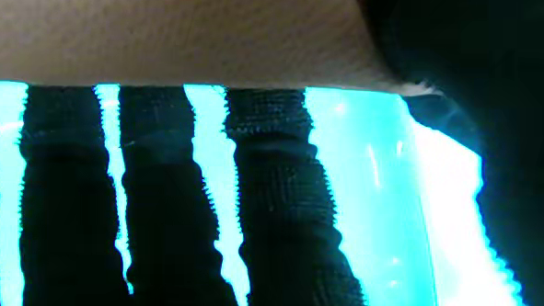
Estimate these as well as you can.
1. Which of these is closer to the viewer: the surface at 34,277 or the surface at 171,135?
The surface at 34,277, I think.
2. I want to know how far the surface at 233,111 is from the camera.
111 mm.
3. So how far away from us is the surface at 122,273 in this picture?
About 94 mm.
